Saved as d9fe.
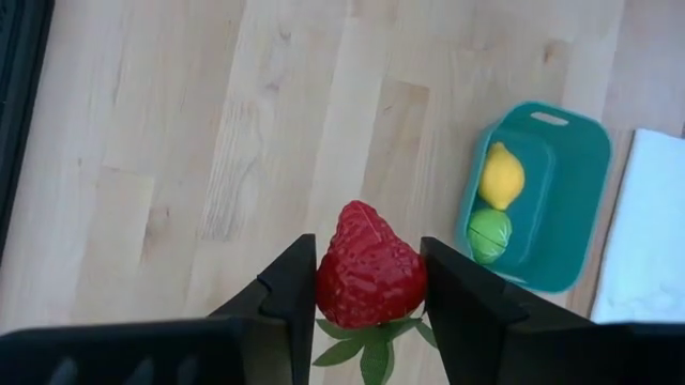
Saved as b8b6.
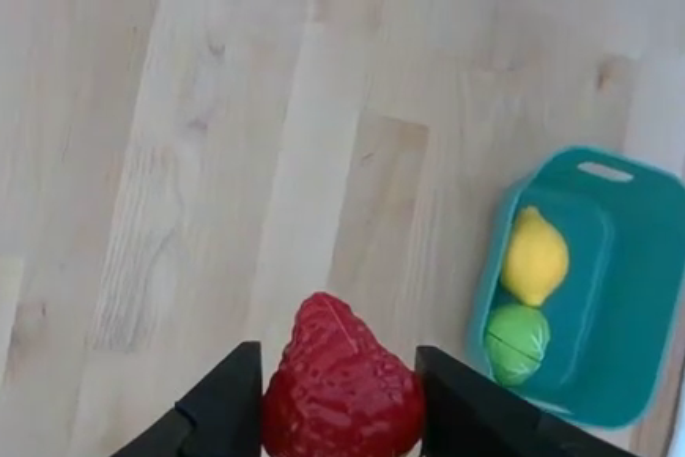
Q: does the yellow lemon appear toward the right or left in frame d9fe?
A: right
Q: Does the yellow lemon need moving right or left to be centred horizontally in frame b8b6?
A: left
